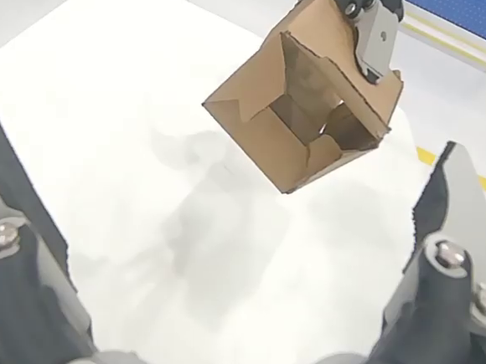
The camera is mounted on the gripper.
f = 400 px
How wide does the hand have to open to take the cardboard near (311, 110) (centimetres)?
8.8

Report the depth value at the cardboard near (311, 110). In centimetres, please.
24.5

